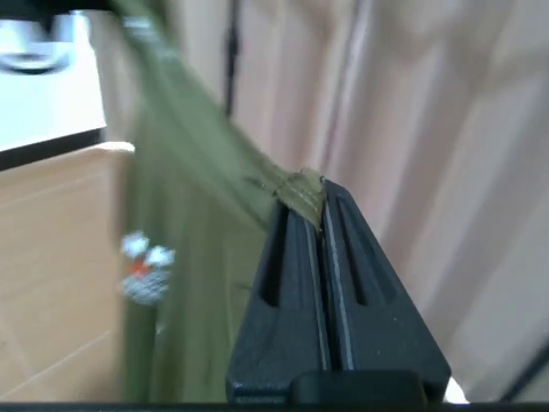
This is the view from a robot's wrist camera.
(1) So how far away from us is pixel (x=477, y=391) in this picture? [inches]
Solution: 40.5 in
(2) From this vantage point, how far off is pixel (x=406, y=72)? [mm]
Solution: 766 mm
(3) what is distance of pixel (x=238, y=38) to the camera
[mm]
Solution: 959 mm
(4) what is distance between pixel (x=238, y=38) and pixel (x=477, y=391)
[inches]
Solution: 45.9 in
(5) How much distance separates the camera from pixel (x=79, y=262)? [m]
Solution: 1.217 m
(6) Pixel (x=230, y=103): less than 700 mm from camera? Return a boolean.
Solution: False
